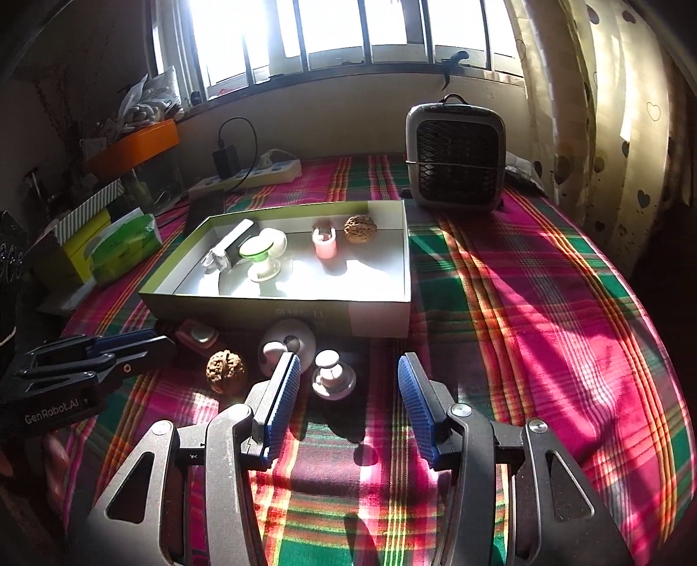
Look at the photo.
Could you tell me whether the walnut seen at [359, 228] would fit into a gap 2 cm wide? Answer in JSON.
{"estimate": false}
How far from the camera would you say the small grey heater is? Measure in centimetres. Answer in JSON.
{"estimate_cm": 24.7}
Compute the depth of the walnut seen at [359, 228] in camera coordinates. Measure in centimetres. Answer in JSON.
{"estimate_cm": 25.1}
